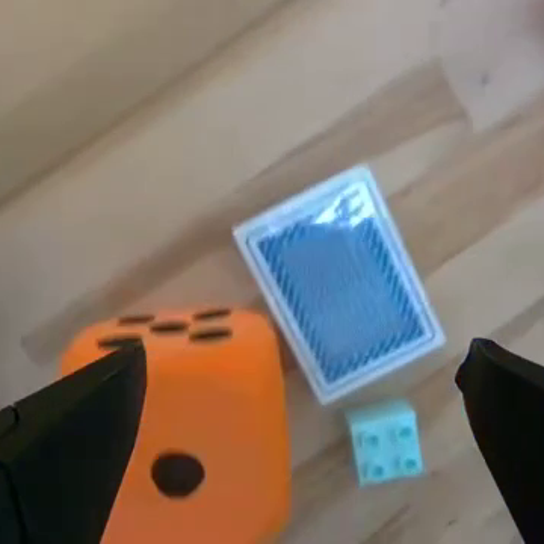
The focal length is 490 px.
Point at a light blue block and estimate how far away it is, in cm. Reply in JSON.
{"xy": [384, 431], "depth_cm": 23.1}
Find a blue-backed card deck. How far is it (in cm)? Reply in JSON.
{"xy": [324, 251], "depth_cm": 21.8}
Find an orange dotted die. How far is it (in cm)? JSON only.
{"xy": [203, 493], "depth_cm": 16.4}
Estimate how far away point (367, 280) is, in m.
0.222
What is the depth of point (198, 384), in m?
0.161
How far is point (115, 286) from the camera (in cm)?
23.2
